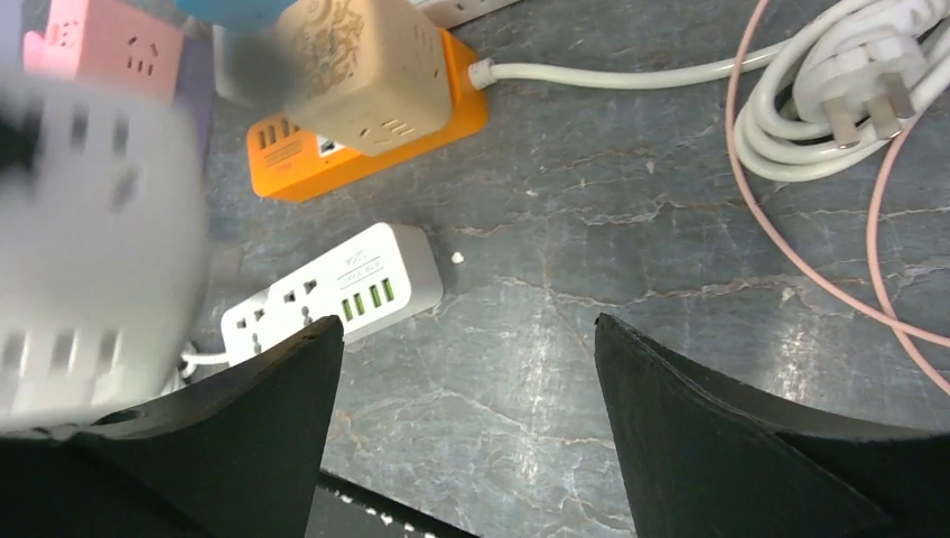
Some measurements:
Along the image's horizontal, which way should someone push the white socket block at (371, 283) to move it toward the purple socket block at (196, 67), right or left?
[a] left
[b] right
a
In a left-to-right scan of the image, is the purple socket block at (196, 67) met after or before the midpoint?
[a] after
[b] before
b
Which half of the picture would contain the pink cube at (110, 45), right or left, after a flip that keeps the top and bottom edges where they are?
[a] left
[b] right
b
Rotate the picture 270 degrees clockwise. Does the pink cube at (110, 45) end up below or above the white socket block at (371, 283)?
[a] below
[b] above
a
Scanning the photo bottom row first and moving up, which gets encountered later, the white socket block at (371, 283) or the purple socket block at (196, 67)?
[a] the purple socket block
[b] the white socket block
a
